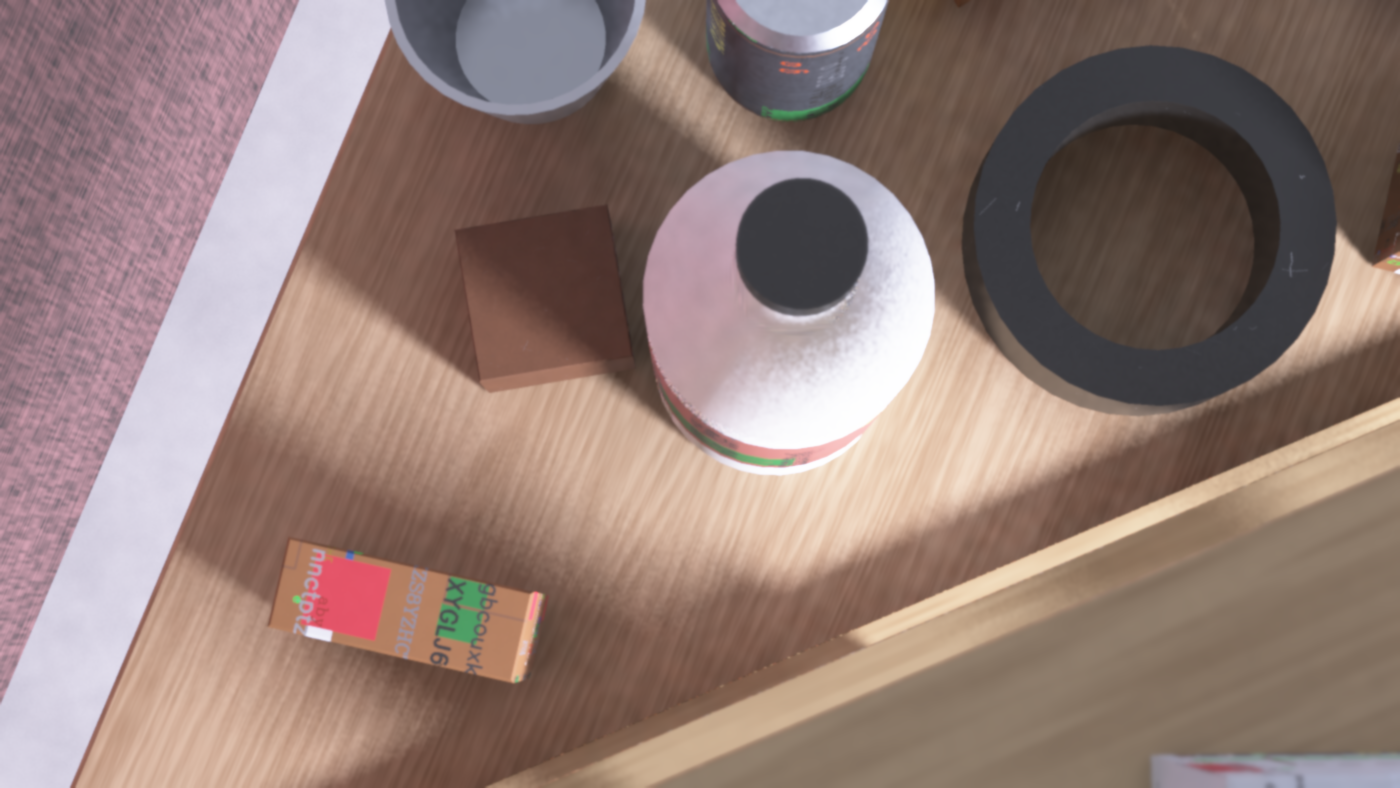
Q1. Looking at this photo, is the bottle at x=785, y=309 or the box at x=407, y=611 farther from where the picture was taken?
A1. The box

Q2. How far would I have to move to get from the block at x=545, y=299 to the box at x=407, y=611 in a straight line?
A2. About 4.4 in

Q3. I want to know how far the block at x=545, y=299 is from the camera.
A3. About 39.4 in

